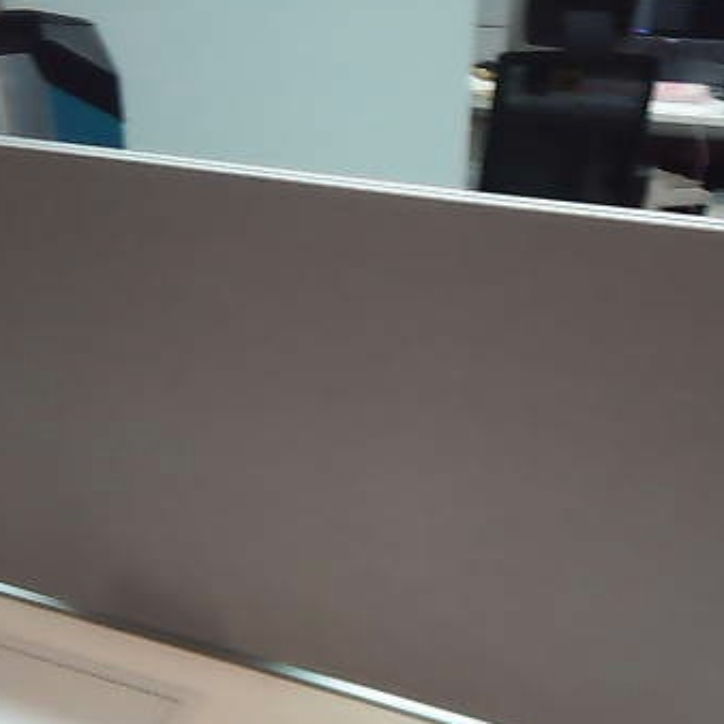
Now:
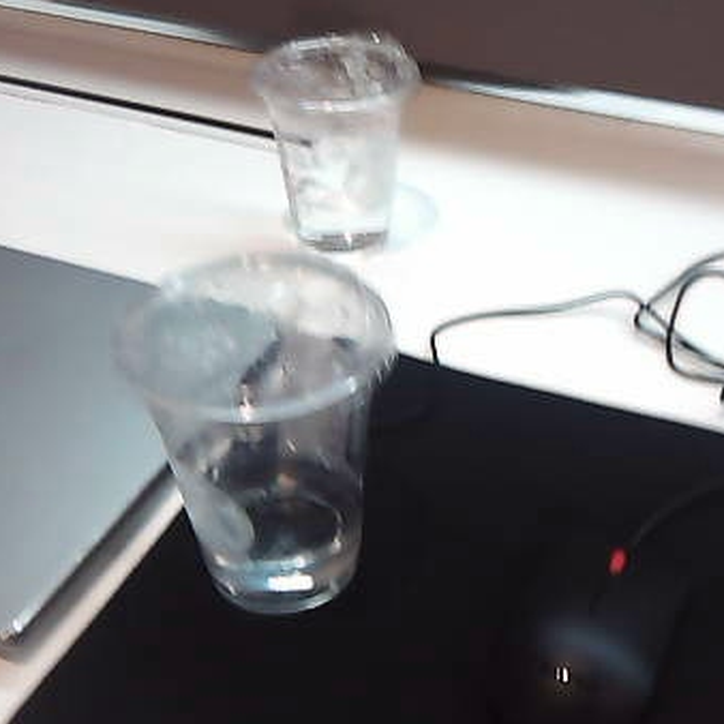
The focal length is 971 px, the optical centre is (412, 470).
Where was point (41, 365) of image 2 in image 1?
out of view
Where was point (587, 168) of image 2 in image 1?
out of view
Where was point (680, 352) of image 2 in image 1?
out of view
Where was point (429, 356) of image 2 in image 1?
out of view
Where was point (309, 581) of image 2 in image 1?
out of view
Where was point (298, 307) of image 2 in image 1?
out of view
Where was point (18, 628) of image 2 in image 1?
out of view
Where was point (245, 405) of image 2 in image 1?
out of view
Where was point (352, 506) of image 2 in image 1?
out of view
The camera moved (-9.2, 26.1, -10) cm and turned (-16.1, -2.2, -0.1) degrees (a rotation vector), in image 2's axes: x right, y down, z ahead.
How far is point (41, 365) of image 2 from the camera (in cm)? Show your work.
Match in image 1: out of view, so can't triangulate
Depth: about 49.4 cm
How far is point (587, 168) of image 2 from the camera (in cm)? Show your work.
Match in image 1: out of view, so can't triangulate
Depth: about 69.3 cm
